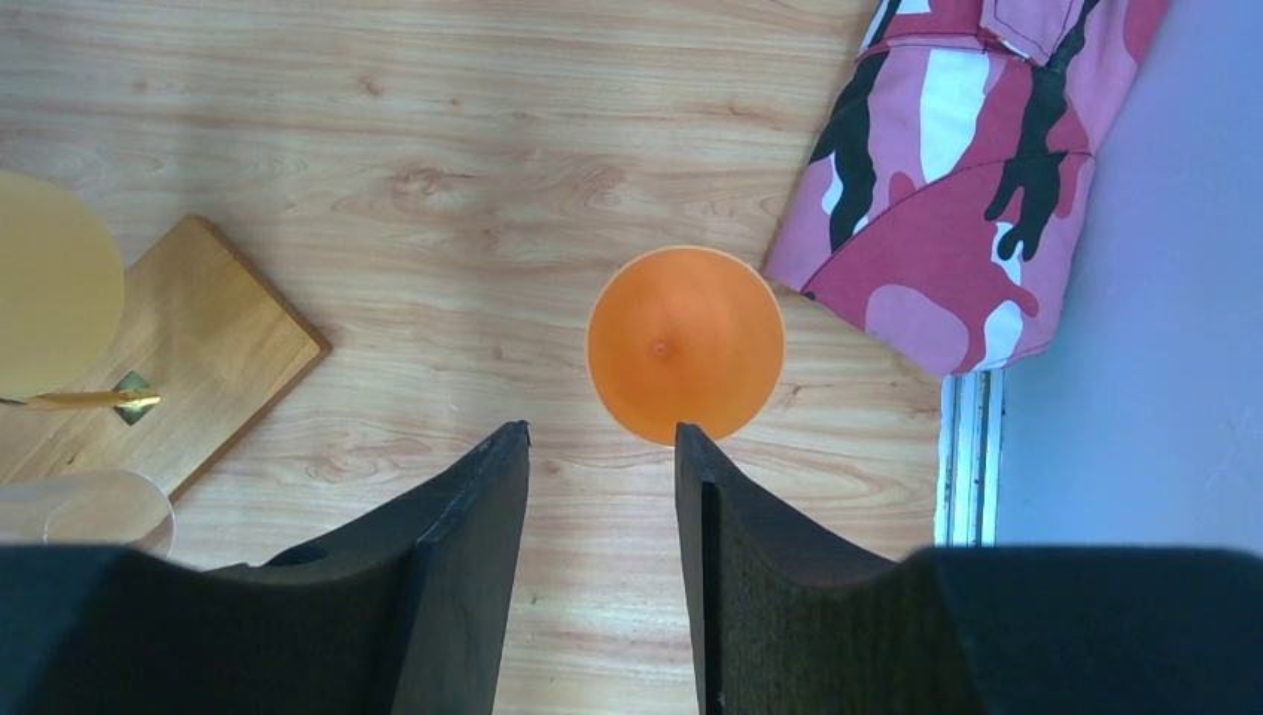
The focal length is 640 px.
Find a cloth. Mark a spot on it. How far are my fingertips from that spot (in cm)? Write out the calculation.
Where the fingertips would meet: pixel (599, 438), depth ≈ 14.9 cm
Cloth: pixel (931, 224), depth ≈ 37.4 cm
Ahead = object depth - fingertip depth = 37.4 - 14.9 = 22.5 cm
Right of the fingertips ≈ 18.6 cm
Down from the fingertips ≈ -9.6 cm
Total distance = √(ahead² + right² + down²) = √(22.5² + 18.6² + (-9.6)²) = 30.7 cm
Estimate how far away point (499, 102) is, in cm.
42.3
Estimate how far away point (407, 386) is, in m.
0.419
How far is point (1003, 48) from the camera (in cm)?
35.5
